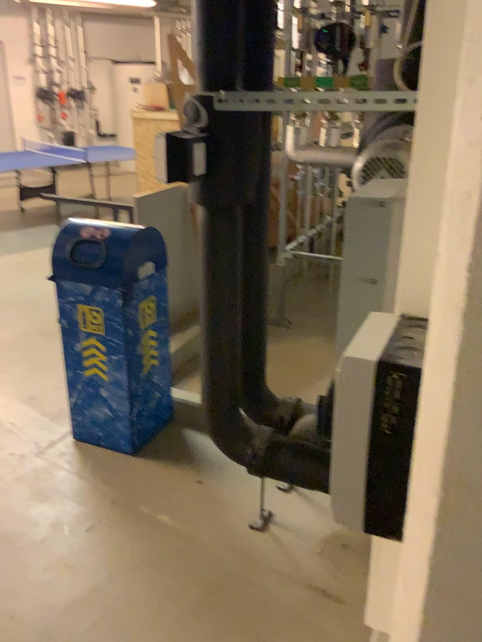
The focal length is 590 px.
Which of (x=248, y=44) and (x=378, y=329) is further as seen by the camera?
(x=248, y=44)

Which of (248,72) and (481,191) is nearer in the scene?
(481,191)

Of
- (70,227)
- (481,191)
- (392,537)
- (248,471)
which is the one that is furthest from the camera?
(70,227)

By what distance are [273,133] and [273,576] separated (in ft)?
8.33

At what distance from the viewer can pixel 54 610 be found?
202cm

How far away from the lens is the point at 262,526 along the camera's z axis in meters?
2.38

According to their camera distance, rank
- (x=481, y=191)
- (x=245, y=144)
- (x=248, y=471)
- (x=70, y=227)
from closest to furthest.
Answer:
(x=481, y=191) < (x=245, y=144) < (x=248, y=471) < (x=70, y=227)

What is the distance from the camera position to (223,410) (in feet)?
7.56

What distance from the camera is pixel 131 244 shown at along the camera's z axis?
8.37ft

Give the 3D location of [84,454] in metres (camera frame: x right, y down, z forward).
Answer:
(-0.74, 0.64, 2.83)

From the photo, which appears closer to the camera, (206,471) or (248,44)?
(248,44)

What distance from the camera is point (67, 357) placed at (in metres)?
2.79

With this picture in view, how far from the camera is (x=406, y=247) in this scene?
763 mm

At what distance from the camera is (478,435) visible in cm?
58

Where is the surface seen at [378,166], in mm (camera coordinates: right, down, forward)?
(306, -343, 1293)

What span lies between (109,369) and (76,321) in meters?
0.26

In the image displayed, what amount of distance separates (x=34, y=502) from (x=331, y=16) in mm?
3101

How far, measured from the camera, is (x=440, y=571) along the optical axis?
0.65 metres

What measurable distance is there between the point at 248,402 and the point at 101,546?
31.3 inches

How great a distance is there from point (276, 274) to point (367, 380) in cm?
392

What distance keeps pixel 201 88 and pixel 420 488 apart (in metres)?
1.47

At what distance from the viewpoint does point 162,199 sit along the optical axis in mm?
4180

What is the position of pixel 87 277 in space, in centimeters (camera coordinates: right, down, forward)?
(-67, -19, 257)
